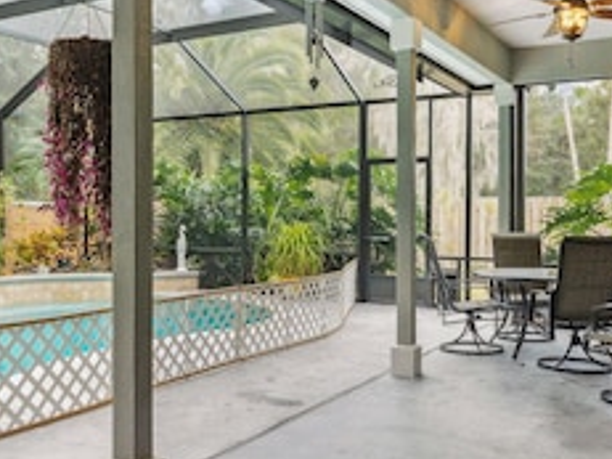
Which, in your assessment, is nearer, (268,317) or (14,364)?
(14,364)

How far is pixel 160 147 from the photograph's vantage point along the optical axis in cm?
1126

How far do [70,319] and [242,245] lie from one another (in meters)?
6.13

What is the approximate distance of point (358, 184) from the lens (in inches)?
401

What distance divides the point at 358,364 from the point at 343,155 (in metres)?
4.73

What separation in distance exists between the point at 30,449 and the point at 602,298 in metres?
4.68

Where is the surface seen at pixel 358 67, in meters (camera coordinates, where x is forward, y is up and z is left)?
(9.65, 2.14, -0.67)

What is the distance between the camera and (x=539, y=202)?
9.21 meters

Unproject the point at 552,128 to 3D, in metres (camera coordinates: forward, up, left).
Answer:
(9.07, 1.23, -3.01)

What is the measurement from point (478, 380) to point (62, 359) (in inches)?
124

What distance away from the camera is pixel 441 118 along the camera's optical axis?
987 centimetres

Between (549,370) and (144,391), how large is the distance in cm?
420

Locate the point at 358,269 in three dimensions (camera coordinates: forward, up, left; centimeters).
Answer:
(1023, -58, -72)

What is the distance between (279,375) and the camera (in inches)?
227

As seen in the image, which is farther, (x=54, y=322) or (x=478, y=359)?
(x=478, y=359)

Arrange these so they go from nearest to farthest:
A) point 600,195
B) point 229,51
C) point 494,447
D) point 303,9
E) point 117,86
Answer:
point 117,86
point 494,447
point 303,9
point 600,195
point 229,51

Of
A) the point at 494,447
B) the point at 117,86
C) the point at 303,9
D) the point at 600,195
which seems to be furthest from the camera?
the point at 600,195

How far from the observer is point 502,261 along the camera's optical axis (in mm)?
7747

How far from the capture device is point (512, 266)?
7.70m

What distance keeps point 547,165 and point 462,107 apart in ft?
4.54

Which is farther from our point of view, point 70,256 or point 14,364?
point 70,256

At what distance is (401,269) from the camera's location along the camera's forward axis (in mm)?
5669

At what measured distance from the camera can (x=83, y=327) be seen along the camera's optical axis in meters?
4.65
